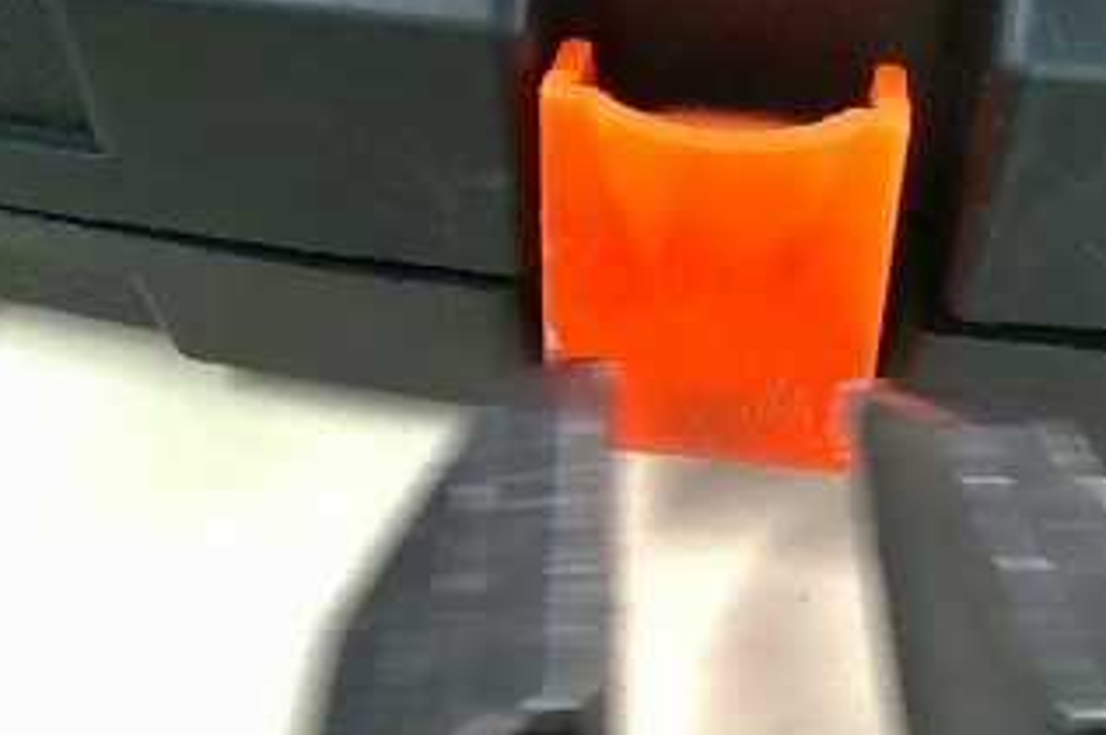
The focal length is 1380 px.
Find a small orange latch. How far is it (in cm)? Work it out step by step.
Location: (719, 246)
Endpoints: (543, 243), (885, 270)
Size in the image = √((885 - 543)² + (270 - 243)²) = 343 px
Actual size ≈ 2.6 cm
Depth = focal length × actual size / size in the image = 1380 × 2.6 / 343 = 10.5 cm
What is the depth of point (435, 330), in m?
0.132
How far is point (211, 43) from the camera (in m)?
0.107
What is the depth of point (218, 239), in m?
0.127
